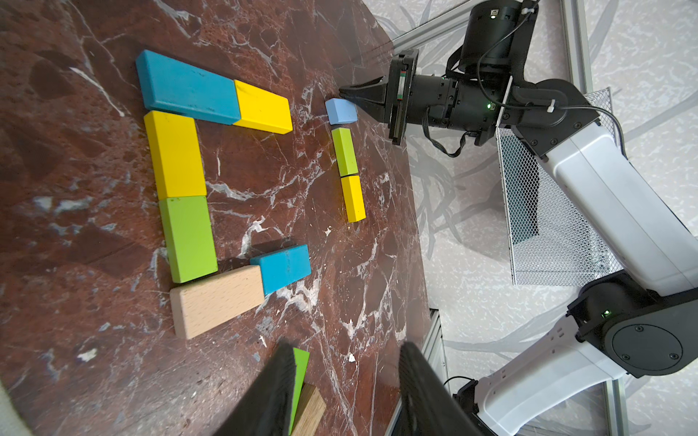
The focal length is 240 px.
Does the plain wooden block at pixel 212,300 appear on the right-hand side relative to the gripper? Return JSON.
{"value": false}
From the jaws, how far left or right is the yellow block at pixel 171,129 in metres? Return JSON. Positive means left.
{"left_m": 0.111}
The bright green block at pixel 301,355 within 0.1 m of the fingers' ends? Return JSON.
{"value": false}
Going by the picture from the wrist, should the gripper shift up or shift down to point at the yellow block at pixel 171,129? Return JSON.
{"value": "up"}
